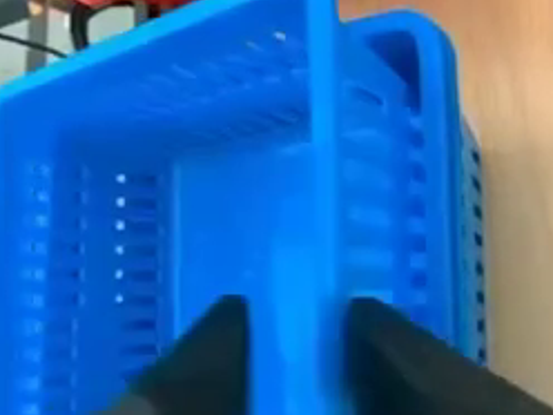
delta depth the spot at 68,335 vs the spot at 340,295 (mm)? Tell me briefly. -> By about 74 mm.
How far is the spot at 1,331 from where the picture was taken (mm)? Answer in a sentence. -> It's about 171 mm away.
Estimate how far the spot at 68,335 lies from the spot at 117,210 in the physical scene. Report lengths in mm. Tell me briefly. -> Close to 36 mm.
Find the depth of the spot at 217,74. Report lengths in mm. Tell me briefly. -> Maybe 158 mm.
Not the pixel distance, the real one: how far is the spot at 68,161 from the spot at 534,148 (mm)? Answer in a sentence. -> That's roughly 117 mm.
